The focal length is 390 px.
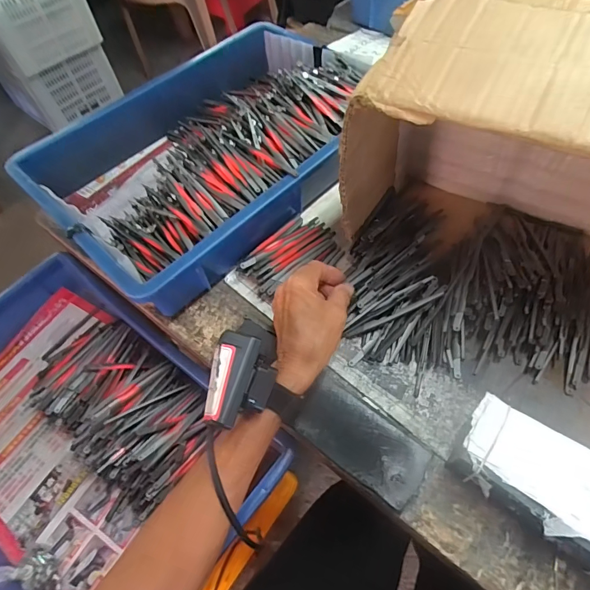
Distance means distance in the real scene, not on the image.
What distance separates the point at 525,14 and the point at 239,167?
0.895ft

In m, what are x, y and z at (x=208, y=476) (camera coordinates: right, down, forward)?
(-0.061, 0.130, 0.278)

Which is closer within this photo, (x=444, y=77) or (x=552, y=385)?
(x=444, y=77)

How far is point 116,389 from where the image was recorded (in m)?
0.459

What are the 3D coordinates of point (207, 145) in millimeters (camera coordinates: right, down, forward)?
(-95, -162, 425)

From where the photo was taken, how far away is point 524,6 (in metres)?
0.263

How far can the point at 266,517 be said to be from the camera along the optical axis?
0.827 meters

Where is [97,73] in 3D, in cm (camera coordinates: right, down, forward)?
(-75.8, -85.3, 151.1)

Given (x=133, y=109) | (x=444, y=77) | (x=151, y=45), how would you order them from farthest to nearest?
(x=151, y=45) → (x=133, y=109) → (x=444, y=77)

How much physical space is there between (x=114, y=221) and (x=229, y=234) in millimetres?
135

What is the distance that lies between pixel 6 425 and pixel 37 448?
0.056m

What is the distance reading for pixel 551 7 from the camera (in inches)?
10.44

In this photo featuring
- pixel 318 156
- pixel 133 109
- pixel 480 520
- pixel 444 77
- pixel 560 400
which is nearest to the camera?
pixel 444 77

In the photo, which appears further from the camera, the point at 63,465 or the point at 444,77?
the point at 63,465

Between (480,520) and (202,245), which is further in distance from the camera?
(202,245)

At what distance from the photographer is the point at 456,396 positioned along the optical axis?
36.0 cm

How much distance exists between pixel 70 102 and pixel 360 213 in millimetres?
1559

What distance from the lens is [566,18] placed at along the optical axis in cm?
25.1

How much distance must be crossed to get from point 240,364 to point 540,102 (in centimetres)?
25.9

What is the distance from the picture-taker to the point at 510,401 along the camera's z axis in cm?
35.2

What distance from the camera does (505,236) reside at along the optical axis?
411mm

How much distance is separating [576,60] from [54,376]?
58.3 cm

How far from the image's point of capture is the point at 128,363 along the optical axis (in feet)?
1.573
